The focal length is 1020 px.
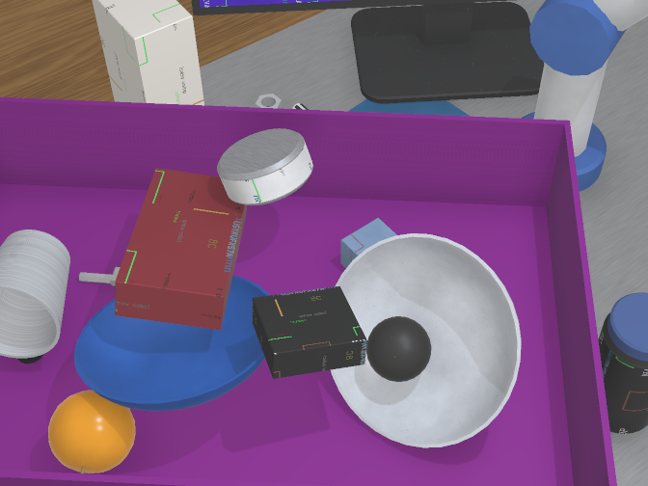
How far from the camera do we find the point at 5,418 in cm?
90.5

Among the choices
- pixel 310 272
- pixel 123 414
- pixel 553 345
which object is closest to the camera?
pixel 123 414

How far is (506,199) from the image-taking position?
3.463 ft

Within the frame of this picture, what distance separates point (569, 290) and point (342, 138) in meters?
0.267

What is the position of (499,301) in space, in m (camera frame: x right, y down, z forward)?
(0.148, 0.049, 0.855)

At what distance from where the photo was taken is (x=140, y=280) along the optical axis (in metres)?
0.856

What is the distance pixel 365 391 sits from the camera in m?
0.909

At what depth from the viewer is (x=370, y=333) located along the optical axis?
2.918 feet

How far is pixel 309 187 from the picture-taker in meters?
1.063

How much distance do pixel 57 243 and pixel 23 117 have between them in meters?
0.154

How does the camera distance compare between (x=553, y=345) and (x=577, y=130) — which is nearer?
(x=553, y=345)

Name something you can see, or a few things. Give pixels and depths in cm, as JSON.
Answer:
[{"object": "hex key", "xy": [99, 277], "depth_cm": 99.7}, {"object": "bowl", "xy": [170, 356], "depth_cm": 90.4}, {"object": "box", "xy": [181, 252], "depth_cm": 89.2}]

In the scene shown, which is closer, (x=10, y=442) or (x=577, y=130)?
(x=10, y=442)

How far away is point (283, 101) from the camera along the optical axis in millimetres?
1175

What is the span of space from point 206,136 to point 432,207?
24.3cm

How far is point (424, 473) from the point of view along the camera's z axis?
864mm

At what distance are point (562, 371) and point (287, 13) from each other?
1.766m

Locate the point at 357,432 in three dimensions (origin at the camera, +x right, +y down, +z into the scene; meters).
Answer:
(0.029, 0.165, 0.891)
